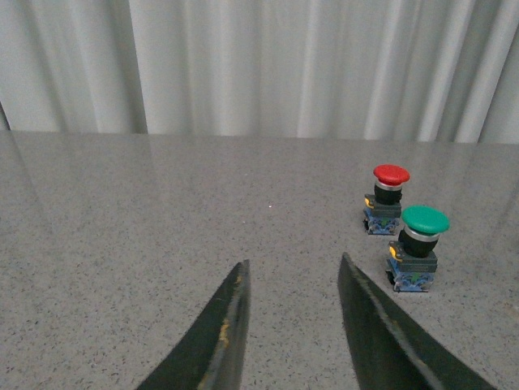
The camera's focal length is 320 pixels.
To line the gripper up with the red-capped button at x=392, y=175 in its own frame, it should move 13.4 centimetres right and 8.5 centimetres down.
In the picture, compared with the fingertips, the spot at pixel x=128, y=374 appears lower.
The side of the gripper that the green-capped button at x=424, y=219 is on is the right.
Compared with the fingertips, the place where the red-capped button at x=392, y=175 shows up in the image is higher.
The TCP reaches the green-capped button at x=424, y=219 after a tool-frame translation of 12.9 centimetres right, 8.3 centimetres down and 14.7 centimetres forward.
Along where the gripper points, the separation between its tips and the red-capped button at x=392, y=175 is 23.7 centimetres.
